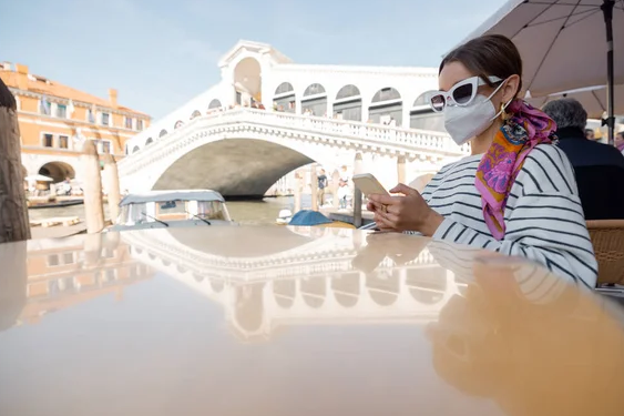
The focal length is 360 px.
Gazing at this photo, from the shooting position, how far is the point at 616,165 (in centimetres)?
161

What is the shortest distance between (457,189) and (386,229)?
0.77 ft

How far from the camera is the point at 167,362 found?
284 millimetres

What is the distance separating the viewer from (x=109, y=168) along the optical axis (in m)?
7.84

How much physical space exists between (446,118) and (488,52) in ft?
0.70

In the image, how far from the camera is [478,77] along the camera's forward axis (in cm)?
104

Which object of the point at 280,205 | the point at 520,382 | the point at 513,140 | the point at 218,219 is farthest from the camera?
the point at 280,205

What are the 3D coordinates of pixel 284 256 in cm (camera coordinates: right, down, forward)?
(-5, 9, 69)

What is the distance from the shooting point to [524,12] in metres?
2.80

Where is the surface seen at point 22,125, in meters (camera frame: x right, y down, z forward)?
(-14.86, -4.22, 18.60)

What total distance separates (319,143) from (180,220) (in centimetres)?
770

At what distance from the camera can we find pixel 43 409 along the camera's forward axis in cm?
22

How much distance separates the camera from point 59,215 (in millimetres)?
11789

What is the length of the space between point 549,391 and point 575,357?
0.22 ft

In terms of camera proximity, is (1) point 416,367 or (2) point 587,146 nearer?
(1) point 416,367

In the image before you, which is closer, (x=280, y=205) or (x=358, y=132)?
(x=358, y=132)

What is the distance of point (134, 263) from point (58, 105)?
994 inches

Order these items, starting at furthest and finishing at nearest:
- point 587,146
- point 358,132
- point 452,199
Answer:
1. point 358,132
2. point 587,146
3. point 452,199

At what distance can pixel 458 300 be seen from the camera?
0.41 metres

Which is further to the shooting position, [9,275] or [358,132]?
[358,132]

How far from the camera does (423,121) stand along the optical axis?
13.1 m

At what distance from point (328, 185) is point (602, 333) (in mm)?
11114

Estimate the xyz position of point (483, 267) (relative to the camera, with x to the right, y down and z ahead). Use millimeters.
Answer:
(270, 94, 561)
